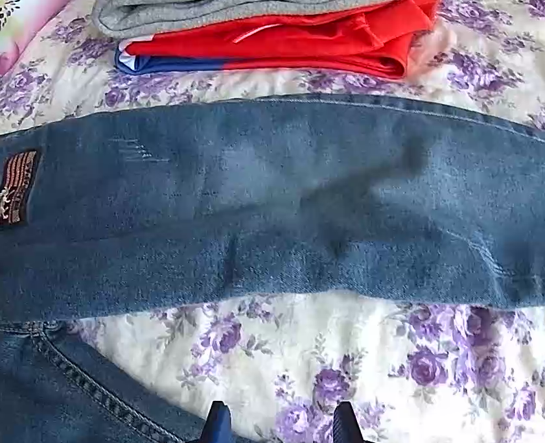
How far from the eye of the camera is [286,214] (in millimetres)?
197

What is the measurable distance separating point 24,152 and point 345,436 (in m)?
0.289

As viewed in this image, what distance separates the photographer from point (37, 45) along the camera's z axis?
0.343 m

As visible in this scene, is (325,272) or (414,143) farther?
(414,143)

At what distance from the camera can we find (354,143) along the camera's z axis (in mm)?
218

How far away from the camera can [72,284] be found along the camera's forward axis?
0.191 m

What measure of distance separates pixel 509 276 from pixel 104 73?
12.97 inches

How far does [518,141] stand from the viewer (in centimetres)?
20.8

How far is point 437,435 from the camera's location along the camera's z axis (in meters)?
0.154

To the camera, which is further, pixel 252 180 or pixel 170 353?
pixel 252 180

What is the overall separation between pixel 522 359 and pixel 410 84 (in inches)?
7.19

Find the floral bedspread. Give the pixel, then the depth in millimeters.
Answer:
[475,364], 167 millimeters

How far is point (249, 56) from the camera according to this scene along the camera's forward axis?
267mm

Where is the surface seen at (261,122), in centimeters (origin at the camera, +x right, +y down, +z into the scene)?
(-0.7, -5.9, 23.1)

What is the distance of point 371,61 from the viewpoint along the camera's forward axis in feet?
0.849

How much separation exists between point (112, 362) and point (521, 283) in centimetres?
21.8

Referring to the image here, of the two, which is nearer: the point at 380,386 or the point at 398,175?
the point at 380,386

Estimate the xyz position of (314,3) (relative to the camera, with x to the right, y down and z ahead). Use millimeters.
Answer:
(26, -147, 237)
